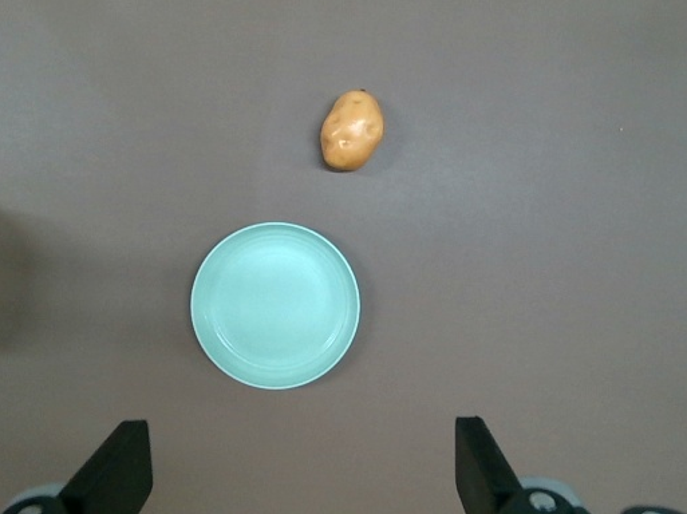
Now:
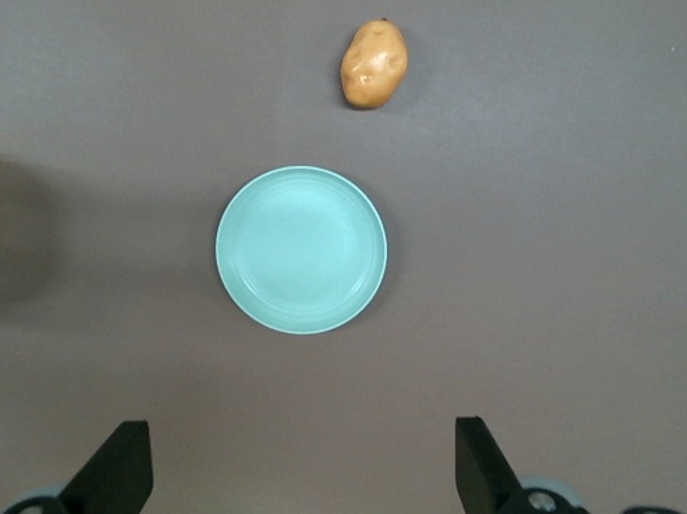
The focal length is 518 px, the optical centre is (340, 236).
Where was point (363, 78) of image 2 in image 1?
[342, 142]
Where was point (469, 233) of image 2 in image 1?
[438, 292]
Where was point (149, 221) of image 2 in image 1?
[125, 271]
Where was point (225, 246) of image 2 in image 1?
[200, 299]
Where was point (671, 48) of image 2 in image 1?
[621, 128]
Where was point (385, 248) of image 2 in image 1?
[357, 304]
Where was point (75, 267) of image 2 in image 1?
[45, 315]
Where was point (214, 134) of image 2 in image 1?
[196, 189]
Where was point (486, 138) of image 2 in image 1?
[455, 202]
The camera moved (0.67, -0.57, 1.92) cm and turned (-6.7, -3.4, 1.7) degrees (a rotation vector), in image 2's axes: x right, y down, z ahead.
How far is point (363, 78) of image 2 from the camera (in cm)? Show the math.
In image 1: (342, 142)
Lens distortion: small
With the camera's turn undone = (342, 142) rotated by (6.7, 3.4, -1.7) degrees = (370, 77)
Parallax in x = 370 - 363 = 7 px, too small to triangulate
Estimated depth ≈ 53.2 cm
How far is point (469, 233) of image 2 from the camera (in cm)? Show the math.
In image 1: (438, 292)
Lens distortion: small
With the camera's turn undone = (438, 292) rotated by (6.7, 3.4, -1.7) degrees = (470, 228)
Parallax in y = 228 - 233 = -5 px, too small to triangulate
Estimated depth ≈ 60.9 cm
